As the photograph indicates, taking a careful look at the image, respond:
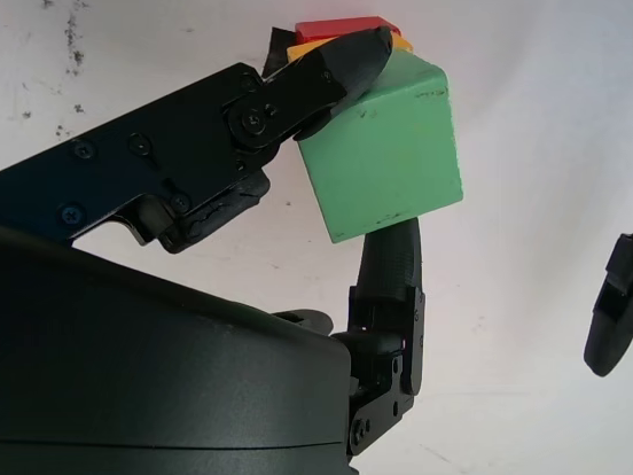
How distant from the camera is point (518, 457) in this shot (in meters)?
0.552

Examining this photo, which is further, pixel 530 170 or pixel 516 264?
pixel 516 264

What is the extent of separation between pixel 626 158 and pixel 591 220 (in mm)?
54

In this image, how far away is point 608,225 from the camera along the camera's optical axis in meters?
0.366

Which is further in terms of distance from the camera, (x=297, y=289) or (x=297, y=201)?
(x=297, y=289)

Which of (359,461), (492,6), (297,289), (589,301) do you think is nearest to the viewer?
(492,6)

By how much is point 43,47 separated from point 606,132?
1.198ft

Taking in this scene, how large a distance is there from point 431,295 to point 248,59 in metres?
0.241

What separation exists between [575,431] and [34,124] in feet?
2.056

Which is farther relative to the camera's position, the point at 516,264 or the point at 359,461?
the point at 359,461

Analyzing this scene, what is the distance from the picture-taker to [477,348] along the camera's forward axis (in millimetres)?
431

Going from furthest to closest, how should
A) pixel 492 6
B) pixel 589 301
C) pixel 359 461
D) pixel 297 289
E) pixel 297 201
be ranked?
1. pixel 359 461
2. pixel 589 301
3. pixel 297 289
4. pixel 297 201
5. pixel 492 6

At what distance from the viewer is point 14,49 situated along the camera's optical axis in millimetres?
243

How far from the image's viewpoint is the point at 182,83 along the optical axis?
0.873ft

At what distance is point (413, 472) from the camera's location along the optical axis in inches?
21.16

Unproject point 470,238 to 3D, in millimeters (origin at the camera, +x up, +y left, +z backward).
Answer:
(0, -122, -356)

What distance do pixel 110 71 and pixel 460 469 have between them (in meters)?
0.563

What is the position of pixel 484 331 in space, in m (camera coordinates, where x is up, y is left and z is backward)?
(-0.087, -0.156, -0.419)

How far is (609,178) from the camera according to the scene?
0.340 metres

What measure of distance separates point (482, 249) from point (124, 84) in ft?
0.934

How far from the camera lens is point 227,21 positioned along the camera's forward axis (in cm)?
25.0

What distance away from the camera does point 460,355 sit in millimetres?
433

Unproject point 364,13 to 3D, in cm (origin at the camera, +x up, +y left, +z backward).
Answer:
(12.9, -2.7, -25.7)
